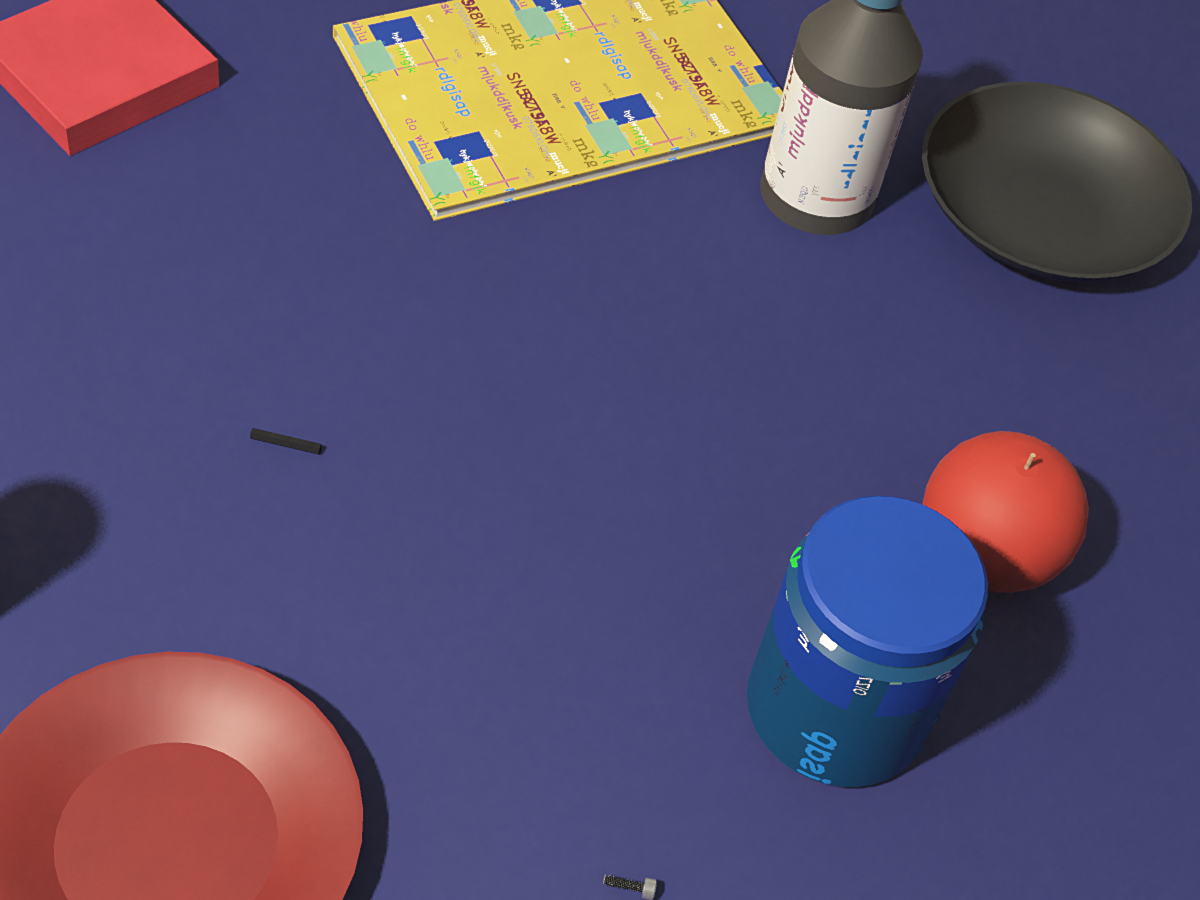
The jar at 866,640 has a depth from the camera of 791 mm.
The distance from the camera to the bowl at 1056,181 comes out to 1148 mm.
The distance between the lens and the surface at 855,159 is 1056 mm.
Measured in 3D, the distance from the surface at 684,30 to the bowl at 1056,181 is 248 mm.
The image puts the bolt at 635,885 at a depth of 837 mm.
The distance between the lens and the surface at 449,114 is 1114 mm.
